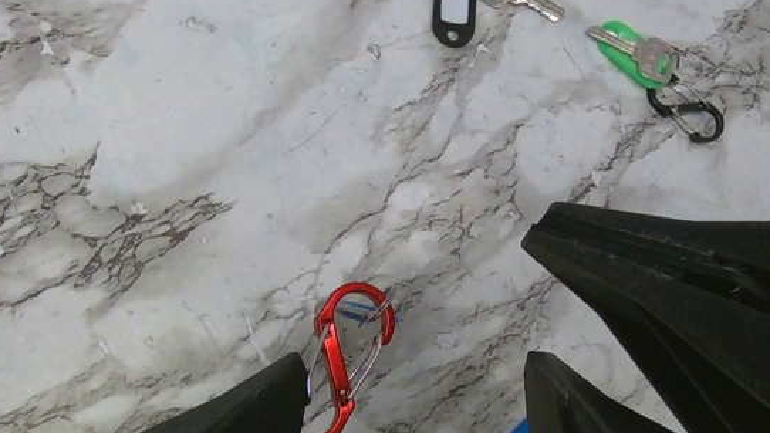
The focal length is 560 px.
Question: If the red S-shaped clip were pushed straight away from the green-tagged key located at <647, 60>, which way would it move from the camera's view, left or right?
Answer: left

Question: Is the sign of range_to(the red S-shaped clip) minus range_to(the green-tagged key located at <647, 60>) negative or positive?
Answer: negative

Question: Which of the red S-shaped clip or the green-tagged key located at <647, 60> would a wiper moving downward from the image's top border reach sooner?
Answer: the green-tagged key

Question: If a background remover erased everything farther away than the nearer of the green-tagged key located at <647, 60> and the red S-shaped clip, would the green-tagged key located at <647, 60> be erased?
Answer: yes

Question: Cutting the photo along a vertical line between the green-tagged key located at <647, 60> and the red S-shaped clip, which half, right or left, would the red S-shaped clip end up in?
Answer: left

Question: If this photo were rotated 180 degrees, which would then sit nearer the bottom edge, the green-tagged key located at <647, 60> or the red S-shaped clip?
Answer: the green-tagged key

